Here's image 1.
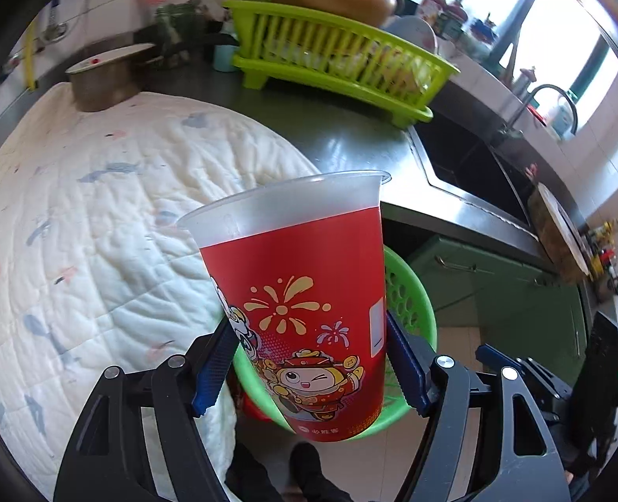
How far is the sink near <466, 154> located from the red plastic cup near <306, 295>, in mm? Roughly 904 mm in a straight line.
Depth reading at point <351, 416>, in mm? The camera is 92 mm from point <351, 416>.
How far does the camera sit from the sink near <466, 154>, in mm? The camera is 681 mm from the sink near <466, 154>.
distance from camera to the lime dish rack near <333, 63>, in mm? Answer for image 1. Estimated at 320 mm.
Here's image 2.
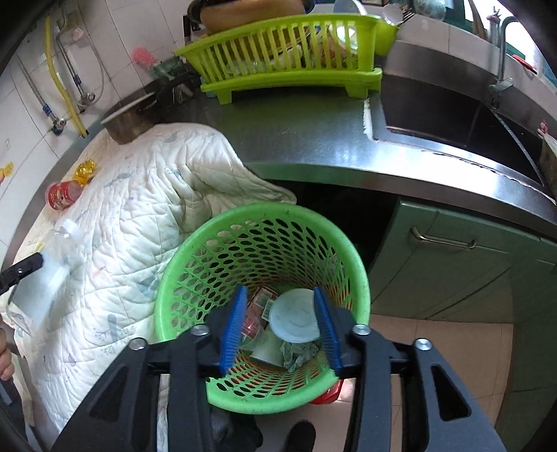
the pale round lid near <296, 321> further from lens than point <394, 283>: No
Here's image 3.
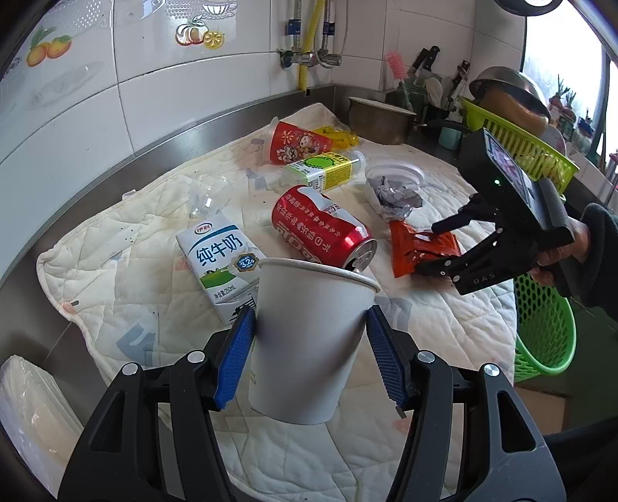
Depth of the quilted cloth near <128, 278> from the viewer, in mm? I'd say 225 mm.
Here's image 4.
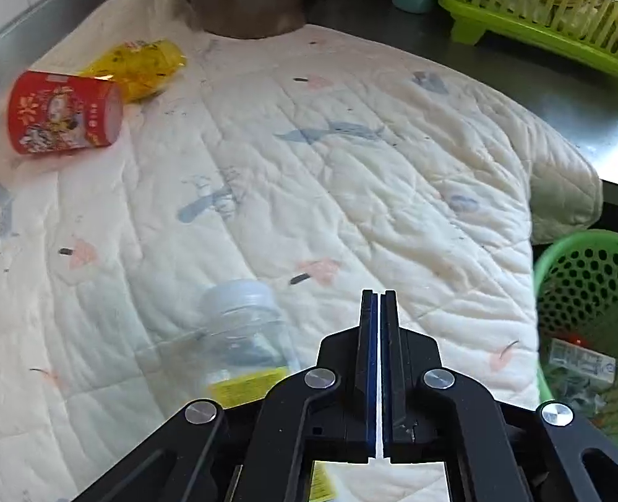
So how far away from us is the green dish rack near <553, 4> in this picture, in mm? It's about 343 mm away.
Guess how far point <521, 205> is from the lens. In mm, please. Approximately 275 mm.
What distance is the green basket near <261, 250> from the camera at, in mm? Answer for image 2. That's 373 mm.
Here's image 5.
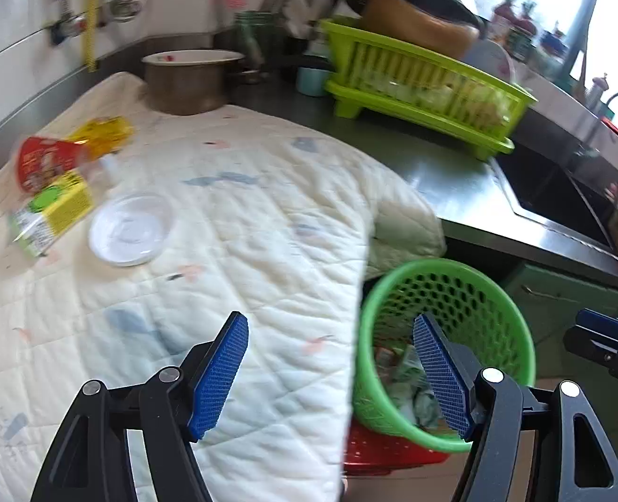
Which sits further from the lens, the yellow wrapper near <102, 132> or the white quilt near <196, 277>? That would be the yellow wrapper.
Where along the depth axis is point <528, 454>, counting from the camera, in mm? 680 mm, roughly.
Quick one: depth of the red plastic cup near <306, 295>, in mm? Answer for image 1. Estimated at 73 mm.
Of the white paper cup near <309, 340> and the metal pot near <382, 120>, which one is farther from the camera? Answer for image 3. The metal pot is deeper.
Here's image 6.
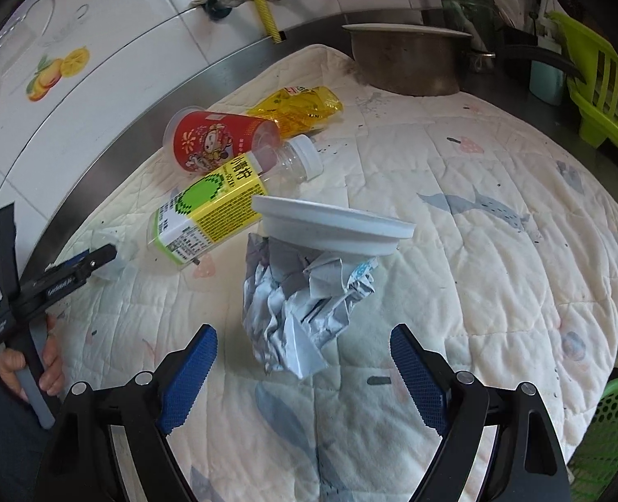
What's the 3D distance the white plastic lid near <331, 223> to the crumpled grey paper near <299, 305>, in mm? They're about 40 mm apart.
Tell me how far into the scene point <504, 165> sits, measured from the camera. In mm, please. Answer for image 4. Close to 290 mm.
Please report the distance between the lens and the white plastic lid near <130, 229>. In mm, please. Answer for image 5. Looks like 264 mm.
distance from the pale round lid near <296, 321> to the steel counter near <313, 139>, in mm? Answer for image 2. approx 284 mm
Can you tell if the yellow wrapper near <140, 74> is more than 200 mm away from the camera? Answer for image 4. Yes
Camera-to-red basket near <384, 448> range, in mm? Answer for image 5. Maybe 430 mm.
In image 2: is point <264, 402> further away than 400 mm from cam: No
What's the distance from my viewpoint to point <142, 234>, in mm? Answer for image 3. That's 263 mm.
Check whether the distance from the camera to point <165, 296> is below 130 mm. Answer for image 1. No
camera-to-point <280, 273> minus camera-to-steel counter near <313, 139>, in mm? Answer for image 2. It's 159 mm deeper.
